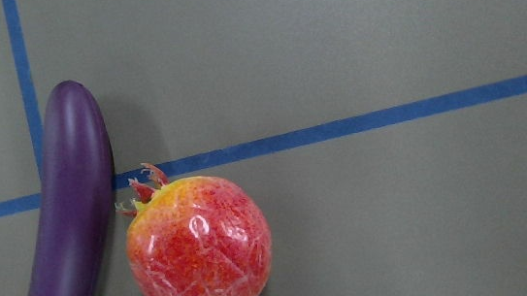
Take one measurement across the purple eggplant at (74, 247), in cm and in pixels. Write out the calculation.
Actual size ~ 4.0 cm
Edge pixels: (36, 242), (102, 251)
Size in the image = sqrt((102 - 36)**2 + (251 - 242)**2) = 67 px
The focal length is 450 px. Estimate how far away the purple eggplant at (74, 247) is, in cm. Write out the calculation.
Distance = focal length * actual size / size in the image = 450 * 4.0 / 67 = 26.9 cm
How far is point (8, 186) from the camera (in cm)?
31.0
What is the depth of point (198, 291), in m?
0.211
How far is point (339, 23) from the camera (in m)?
0.272
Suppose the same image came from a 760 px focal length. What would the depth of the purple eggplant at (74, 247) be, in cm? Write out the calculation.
Distance = focal length * actual size / size in the image = 760 * 4.0 / 67 = 45.4 cm
